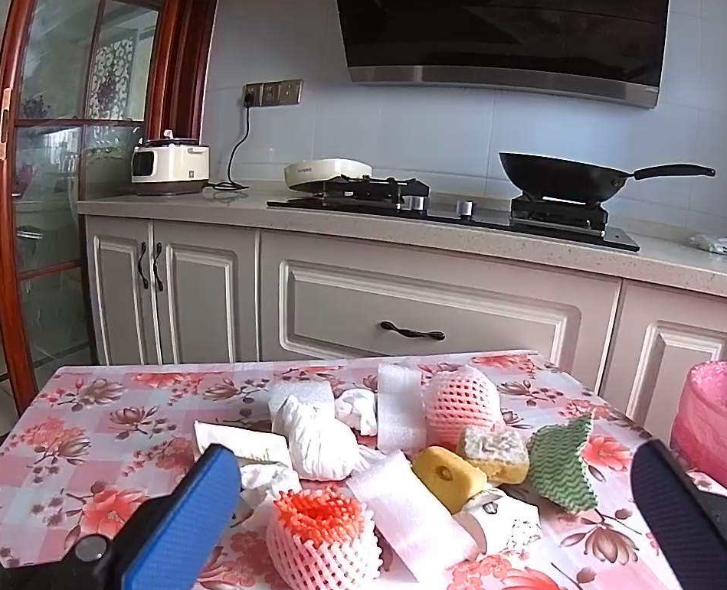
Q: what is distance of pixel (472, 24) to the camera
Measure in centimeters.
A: roughly 107.8 centimeters
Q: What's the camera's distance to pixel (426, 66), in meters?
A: roughly 1.220 meters
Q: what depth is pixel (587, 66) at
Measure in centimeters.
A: roughly 102.0 centimeters
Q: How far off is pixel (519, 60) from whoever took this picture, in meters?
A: roughly 1.095 meters
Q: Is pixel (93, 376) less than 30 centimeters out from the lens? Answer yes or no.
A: no
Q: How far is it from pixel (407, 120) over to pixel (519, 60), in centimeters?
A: roughly 40.6 centimeters
